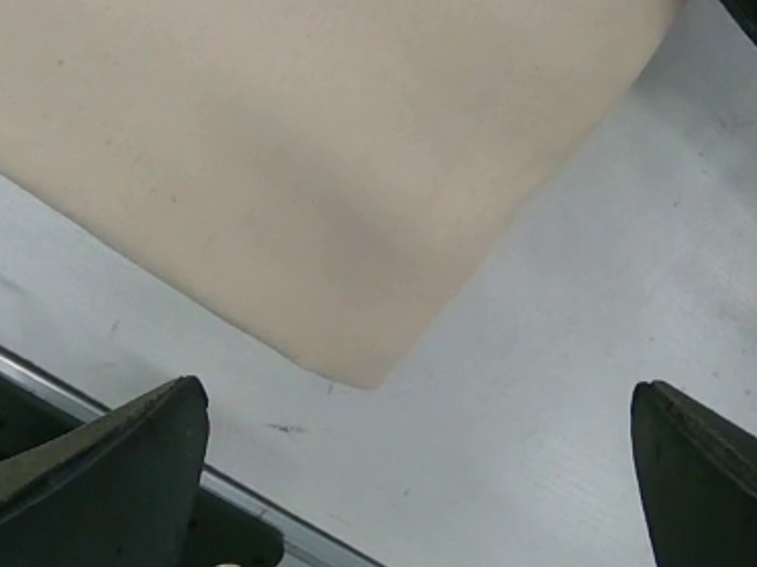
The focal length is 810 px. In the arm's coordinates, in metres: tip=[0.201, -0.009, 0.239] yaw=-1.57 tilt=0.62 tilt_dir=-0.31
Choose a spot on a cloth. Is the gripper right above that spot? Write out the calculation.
Cloth: pixel (286, 47)
Spot straight below the gripper: (353, 231)
Error right in the image ≈ -0.020 m
Error up in the image ≈ 0.064 m
Image right, in the arm's axes = (cos(yaw), sin(yaw)) = (cos(-1.57), sin(-1.57)) = (0.001, -1.000)
Image up, in the arm's axes = (-sin(yaw), cos(yaw)) = (1.000, 0.001)
Move = error right × image right + error up × image up = -0.020 × (0.001, -1.000) + 0.064 × (1.000, 0.001) = (0.064, 0.020) m
New position = tip + move = (0.201, -0.009) + (0.064, 0.020) = (0.265, 0.011) m
Length of the move = √(0.064² + 0.020²) = 0.067 m
Lined up (within 0.02 m)? 0.067 ≥ 0.02, so no
